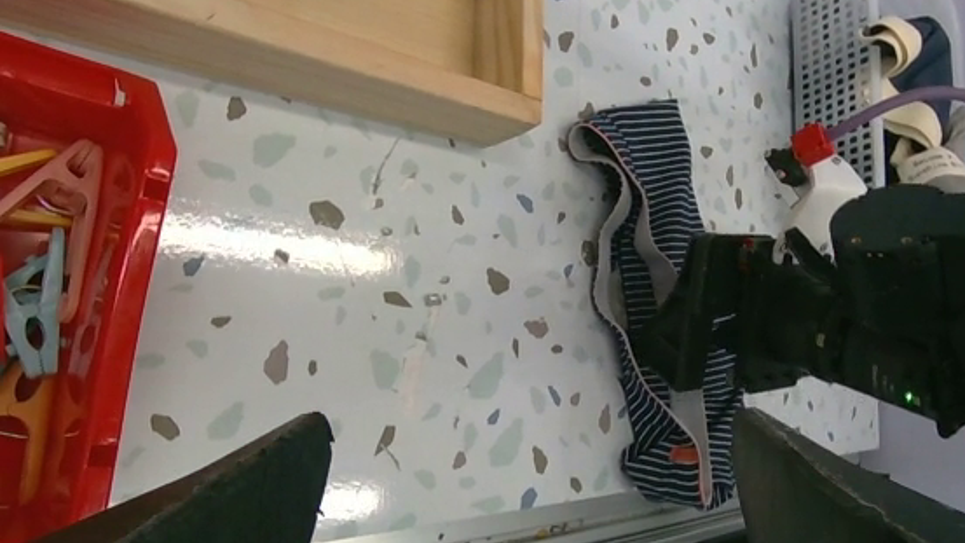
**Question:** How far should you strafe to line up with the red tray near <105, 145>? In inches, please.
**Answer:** 6.9 inches left.

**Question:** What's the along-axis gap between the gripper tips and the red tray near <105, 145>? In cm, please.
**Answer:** 14.8 centimeters.

